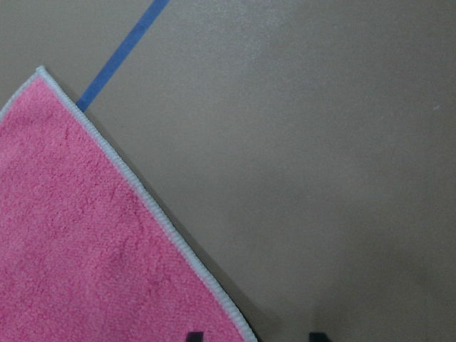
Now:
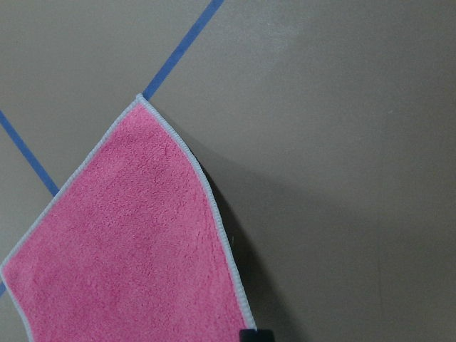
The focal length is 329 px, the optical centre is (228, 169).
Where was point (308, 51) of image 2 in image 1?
[316, 25]
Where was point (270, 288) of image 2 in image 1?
out of view
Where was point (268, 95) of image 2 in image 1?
[260, 86]
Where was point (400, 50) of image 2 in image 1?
[448, 21]
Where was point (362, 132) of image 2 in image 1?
[396, 135]
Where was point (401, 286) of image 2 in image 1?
out of view
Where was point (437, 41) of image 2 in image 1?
out of view
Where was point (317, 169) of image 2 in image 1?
[331, 188]
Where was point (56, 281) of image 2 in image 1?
out of view
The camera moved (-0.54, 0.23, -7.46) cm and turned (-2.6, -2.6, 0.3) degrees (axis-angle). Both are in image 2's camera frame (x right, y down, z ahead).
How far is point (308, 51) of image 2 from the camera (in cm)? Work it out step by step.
In image 1: (316, 25)
Lens distortion: small
Without the rotation = (316, 25) rotated by (2.6, 2.6, -0.3) degrees = (333, 4)
Parallax in y = 4 − 51 = -47 px
Pixels from centre = 4 − 169 = -165 px
Depth = (focal length × move down − pixels from centre × move ahead) / parallax = (329 × 0.23 − (-165) × (-7.46)) / (-47) = (75.67 − 1230.9) / (-47) = -1155.23 / (-47) = 24.6 cm
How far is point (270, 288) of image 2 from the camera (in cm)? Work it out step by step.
In image 1: out of view, so can't triangulate
Depth by eye ≈ 24.1 cm
